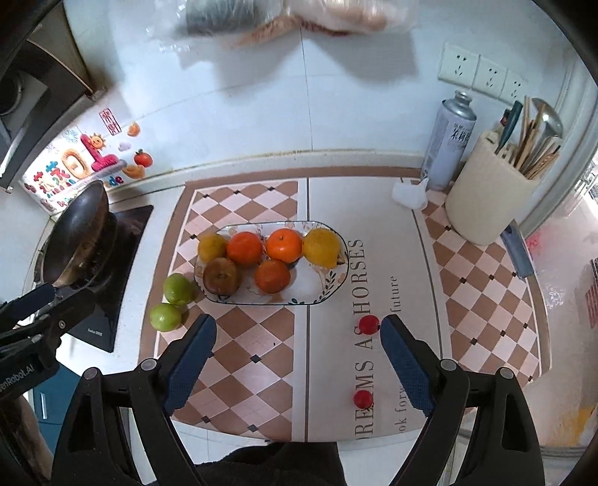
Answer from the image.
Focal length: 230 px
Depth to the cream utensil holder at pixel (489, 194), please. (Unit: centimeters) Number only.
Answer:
29.0
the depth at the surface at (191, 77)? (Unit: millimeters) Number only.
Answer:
312
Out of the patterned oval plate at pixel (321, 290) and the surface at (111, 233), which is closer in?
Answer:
patterned oval plate at pixel (321, 290)
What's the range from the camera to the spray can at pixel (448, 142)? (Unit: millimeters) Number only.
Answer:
349
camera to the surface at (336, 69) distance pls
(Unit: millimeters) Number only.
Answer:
316
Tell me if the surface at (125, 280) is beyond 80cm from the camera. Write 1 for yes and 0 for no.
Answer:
0
